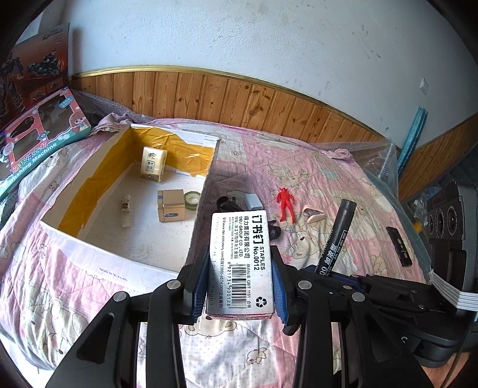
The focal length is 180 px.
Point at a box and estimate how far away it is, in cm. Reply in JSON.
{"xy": [171, 209], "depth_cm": 31.9}
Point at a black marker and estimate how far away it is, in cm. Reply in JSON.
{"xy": [346, 212], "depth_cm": 12.3}
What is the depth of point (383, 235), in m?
0.486
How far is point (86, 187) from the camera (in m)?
0.247
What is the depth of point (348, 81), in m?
0.568
